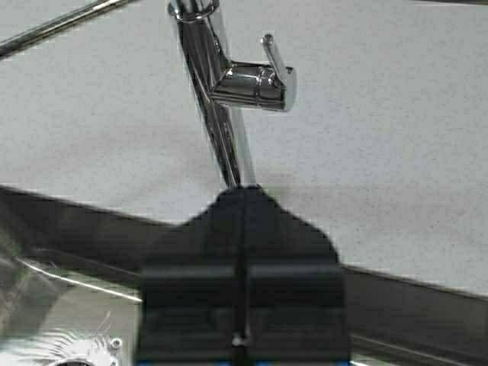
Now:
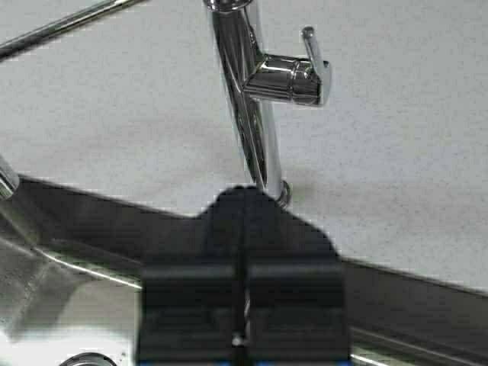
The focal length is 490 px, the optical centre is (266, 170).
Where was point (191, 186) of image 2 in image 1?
[166, 192]
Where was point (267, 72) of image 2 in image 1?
[233, 79]
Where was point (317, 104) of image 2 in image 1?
[282, 109]
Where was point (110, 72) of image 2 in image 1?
[87, 81]
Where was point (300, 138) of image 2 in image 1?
[275, 142]
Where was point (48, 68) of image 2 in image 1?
[25, 77]
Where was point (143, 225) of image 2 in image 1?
[121, 231]
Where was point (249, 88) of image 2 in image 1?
[217, 95]
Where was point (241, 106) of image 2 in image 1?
[210, 112]
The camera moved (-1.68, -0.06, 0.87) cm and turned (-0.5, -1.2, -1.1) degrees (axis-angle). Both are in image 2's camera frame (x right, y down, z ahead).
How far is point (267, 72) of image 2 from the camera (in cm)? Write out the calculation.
Match in image 1: (233, 79)
Lens distortion: small
With the camera's turn undone = (233, 79) rotated by (0.5, 1.2, 1.1) degrees = (245, 74)
Shift in x = 245 - 267 = -22 px
Pixels from centre = 245 - 266 = -21 px
Depth = (focal length · move right - pixels from centre · move ahead) / shift = (490 · (-1.68) - (-21) · 0.87) / (-22) = (-823.2 - (-18.27)) / (-22) = -804.93 / (-22) = 36.6 cm
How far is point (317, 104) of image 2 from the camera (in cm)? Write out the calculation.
Match in image 1: (282, 109)
Lens distortion: small
With the camera's turn undone = (282, 109) rotated by (0.5, 1.2, 1.1) degrees = (294, 105)
Shift in x = 294 - 317 = -23 px
Pixels from centre = 294 - 266 = 28 px
Depth = (focal length · move right - pixels from centre · move ahead) / shift = (490 · (-1.68) - 28 · 0.87) / (-23) = (-823.2 - 24.36) / (-23) = -847.56 / (-23) = 36.9 cm
